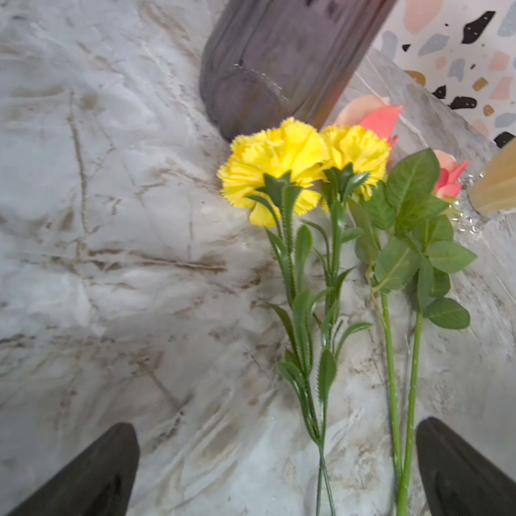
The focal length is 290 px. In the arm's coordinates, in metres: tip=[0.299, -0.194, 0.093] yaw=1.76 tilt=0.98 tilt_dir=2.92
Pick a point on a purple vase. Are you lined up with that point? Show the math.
Purple vase: at (285, 51)
Where the gripper would land if lowered vertically: (200, 420)
Offset right in the image ≈ 0.011 m
Offset up in the image ≈ 0.193 m
Image right, in the arm's axes = (cos(yaw), sin(yaw)) = (cos(1.76), sin(1.76)) = (-0.188, 0.982)
Image up, in the arm's axes = (-sin(yaw), cos(yaw)) = (-0.982, -0.188)
Move = offset right × image right + offset up × image up = 0.011 × (-0.188, 0.982) + 0.193 × (-0.982, -0.188) = (-0.192, -0.025) m
Target = tip + move = (0.299, -0.194) + (-0.192, -0.025) = (0.107, -0.219) m
Distance to move = √((-0.192)² + (-0.025)²) = 0.194 m
Lined up (within 0.02 m)? 0.194 ≥ 0.02, so no
